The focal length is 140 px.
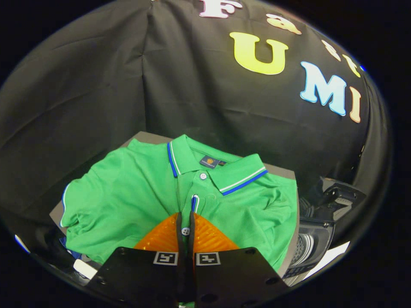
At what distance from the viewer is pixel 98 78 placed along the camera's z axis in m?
0.39

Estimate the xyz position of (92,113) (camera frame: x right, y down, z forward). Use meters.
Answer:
(-0.501, -0.226, 0.454)

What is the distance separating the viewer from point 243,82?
641 mm

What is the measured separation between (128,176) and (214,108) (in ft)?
2.23

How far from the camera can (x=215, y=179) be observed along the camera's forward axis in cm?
21.5

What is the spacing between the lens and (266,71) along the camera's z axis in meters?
0.57

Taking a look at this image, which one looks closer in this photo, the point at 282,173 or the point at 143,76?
the point at 282,173

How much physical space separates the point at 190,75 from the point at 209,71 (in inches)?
4.14

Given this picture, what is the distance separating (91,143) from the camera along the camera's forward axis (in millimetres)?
511

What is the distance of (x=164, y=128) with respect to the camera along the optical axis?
0.85 m

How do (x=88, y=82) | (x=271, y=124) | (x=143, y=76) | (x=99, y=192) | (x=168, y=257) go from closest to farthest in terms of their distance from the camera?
1. (x=168, y=257)
2. (x=99, y=192)
3. (x=88, y=82)
4. (x=143, y=76)
5. (x=271, y=124)

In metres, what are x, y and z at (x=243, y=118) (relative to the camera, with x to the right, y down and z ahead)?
(0.218, -0.237, 0.763)

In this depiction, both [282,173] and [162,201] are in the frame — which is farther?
[282,173]

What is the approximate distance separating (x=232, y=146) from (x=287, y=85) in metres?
0.57

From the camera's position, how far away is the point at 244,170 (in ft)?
0.74

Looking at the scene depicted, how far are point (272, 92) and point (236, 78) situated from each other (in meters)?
0.21

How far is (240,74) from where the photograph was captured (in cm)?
61.4
